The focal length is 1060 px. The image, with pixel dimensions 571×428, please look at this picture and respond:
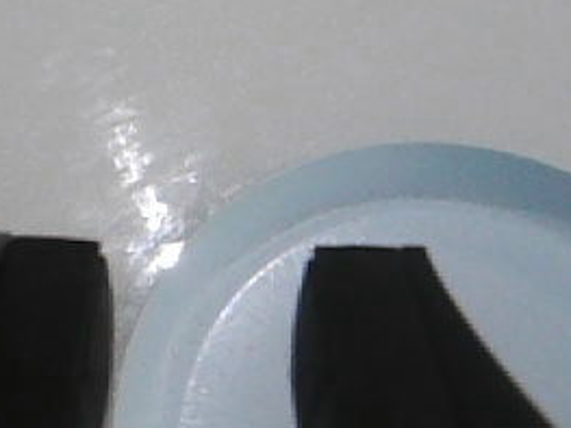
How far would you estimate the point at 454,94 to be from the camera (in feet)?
1.264

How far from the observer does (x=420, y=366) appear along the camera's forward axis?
100mm

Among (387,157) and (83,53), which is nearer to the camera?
(387,157)

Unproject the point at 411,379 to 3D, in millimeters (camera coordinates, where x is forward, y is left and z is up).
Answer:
(98, -11, -14)

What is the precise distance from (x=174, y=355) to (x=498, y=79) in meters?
0.156

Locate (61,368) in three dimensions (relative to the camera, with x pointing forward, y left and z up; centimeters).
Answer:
(9.8, 2.0, -1.4)

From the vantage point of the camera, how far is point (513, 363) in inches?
13.08

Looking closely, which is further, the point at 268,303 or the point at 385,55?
the point at 385,55

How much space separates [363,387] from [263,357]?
235mm

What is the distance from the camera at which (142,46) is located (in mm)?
396

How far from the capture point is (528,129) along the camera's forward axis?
377 millimetres

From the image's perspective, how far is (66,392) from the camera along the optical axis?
0.310 ft

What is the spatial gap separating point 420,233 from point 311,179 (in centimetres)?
4.0

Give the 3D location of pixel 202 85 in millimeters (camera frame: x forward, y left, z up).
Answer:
(386, 30, 46)

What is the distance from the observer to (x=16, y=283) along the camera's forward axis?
4.37 inches

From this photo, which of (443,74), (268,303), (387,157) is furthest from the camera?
(443,74)

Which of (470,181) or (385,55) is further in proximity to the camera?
(385,55)

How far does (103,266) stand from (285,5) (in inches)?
11.98

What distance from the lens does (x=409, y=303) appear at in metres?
0.111

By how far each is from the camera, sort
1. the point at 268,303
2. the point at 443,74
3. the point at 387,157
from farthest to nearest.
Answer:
the point at 443,74 → the point at 387,157 → the point at 268,303

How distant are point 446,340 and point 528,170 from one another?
0.260 m

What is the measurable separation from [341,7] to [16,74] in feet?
0.416

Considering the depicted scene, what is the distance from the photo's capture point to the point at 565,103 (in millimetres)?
384
